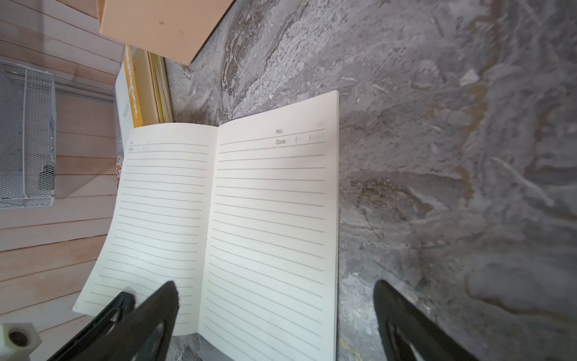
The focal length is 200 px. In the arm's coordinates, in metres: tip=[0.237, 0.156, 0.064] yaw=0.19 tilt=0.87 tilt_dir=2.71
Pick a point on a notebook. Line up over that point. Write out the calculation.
Notebook: pixel (225, 220)
Where the gripper would land: (335, 261)
Offset right in the image ≈ -0.126 m
Offset up in the image ≈ 0.008 m
Image right, in the arm's axes = (cos(yaw), sin(yaw)) = (cos(0.19), sin(0.19)) = (0.982, 0.189)
Image up, in the arm's axes = (-sin(yaw), cos(yaw)) = (-0.189, 0.982)
Move = offset right * image right + offset up * image up = -0.126 * (0.982, 0.189) + 0.008 * (-0.189, 0.982) = (-0.125, -0.016) m
New position = tip + move = (0.237, 0.156) + (-0.125, -0.016) = (0.112, 0.140) m
Length of the move = sqrt((-0.125)^2 + (-0.016)^2) = 0.126 m
Lined up before moving (within 0.02 m)? 0.126 >= 0.02, so no
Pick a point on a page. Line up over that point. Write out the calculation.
Page: pixel (269, 283)
Where the gripper would land: (335, 261)
Offset right in the image ≈ -0.061 m
Offset up in the image ≈ -0.034 m
Image right, in the arm's axes = (cos(yaw), sin(yaw)) = (cos(0.19), sin(0.19)) = (0.982, 0.189)
Image up, in the arm's axes = (-sin(yaw), cos(yaw)) = (-0.189, 0.982)
Move = offset right * image right + offset up * image up = -0.061 * (0.982, 0.189) + (-0.034) * (-0.189, 0.982) = (-0.053, -0.045) m
New position = tip + move = (0.237, 0.156) + (-0.053, -0.045) = (0.184, 0.111) m
Length of the move = sqrt((-0.053)^2 + (-0.045)^2) = 0.070 m
Lined up before moving (within 0.02 m)? 0.070 >= 0.02, so no
